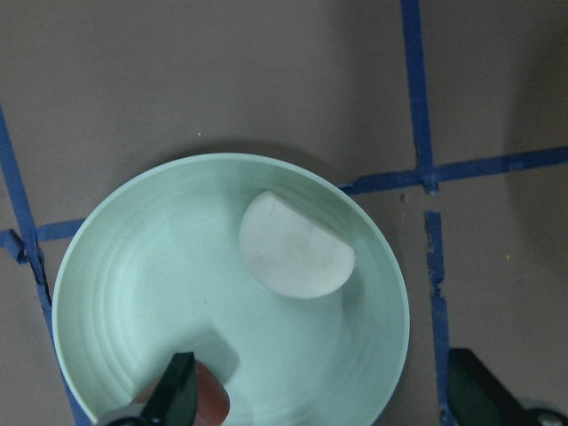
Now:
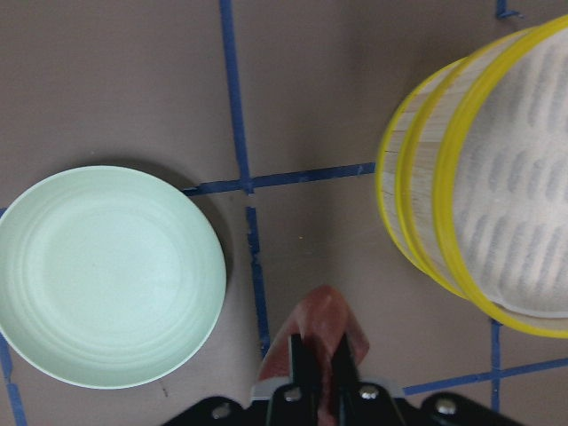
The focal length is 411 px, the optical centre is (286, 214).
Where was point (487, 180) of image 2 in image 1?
out of view
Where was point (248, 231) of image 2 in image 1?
[429, 248]
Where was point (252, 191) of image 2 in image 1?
[436, 187]
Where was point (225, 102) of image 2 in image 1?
[400, 49]
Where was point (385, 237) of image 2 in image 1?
out of view
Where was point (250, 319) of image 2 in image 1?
[425, 378]
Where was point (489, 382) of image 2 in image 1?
out of view
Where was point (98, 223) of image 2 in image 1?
[210, 240]
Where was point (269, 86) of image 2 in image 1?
[469, 20]
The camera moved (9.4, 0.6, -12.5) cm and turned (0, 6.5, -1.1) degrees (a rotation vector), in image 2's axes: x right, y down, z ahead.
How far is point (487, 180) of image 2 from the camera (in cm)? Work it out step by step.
In image 1: out of view, so can't triangulate
Estimated depth ≈ 30.5 cm
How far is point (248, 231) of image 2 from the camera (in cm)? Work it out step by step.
In image 1: (429, 248)
Lens distortion: small
Without the rotation = (429, 248) rotated by (0, -6.5, 1.1) degrees = (378, 249)
Disparity in x = 378 − 248 = 130 px
Pixels from centre = 378 − 286 = 92 px
Depth = (focal length × move right − pixels from centre × move ahead) / disparity = (411 × 9.4 − 92 × (-12.5)) / 130 = (3863.4 − (-1150)) / 130 = 5013.4 / 130 = 38.6 cm
